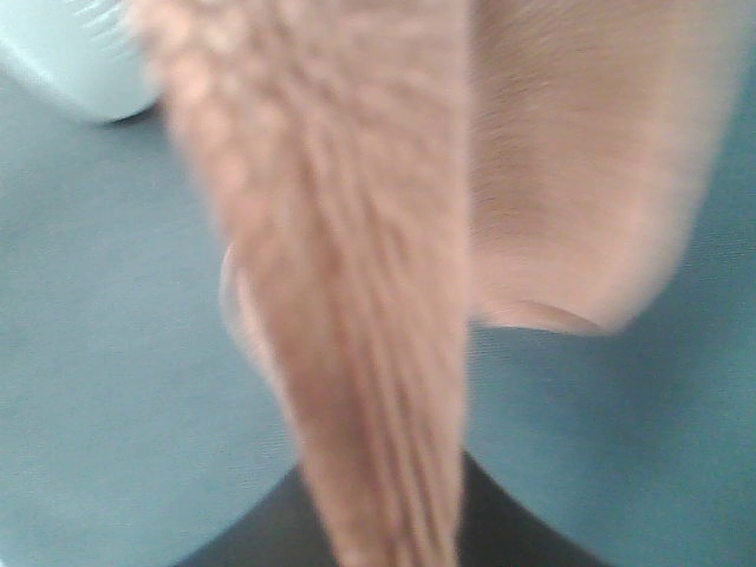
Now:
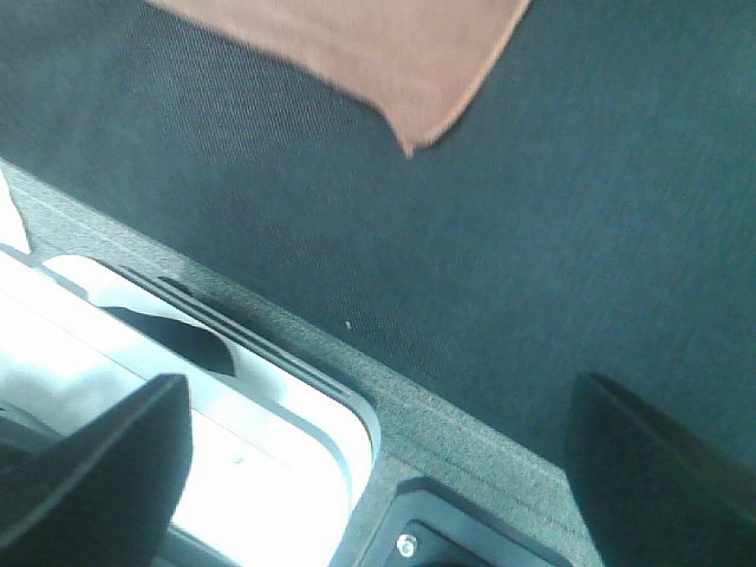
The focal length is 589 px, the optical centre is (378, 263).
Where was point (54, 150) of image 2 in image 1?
out of view
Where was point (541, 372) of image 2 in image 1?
out of view
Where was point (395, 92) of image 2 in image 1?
out of view
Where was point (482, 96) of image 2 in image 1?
out of view
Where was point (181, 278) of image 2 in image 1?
out of view
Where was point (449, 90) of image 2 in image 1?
out of view
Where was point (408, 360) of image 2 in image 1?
out of view
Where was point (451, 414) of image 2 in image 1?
out of view
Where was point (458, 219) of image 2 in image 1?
out of view
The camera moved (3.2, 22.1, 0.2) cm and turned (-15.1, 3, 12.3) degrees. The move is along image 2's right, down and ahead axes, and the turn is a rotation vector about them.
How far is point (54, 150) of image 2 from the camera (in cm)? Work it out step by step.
In image 1: out of view, so can't triangulate
Depth by eye: about 35.9 cm
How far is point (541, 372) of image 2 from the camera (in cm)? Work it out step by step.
In image 1: out of view, so can't triangulate
Depth by eye: about 30.8 cm
